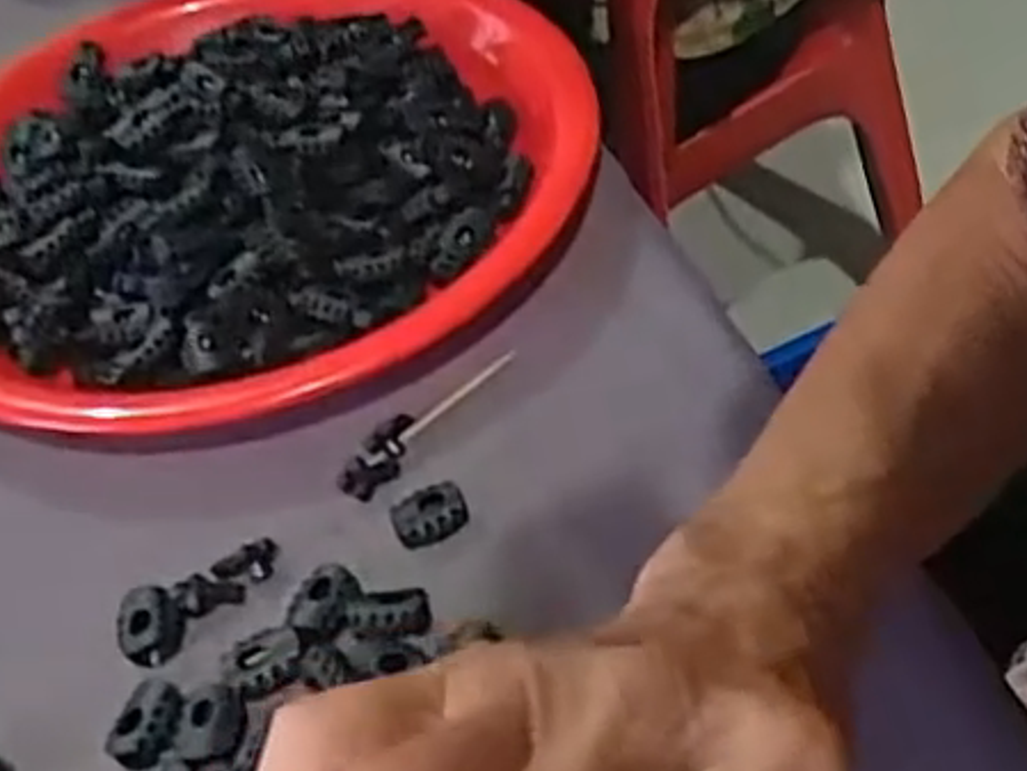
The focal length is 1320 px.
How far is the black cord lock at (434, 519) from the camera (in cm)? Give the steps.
Opposite edges: (394, 532), (465, 499)
Actual size ≈ 2.3 cm
Apparent size = √((465 − 394)² + (532 − 499)²) = 78 px
Distance = focal length × actual size ÷ apparent size = 1320 × 2.3 ÷ 78 = 38.9 cm
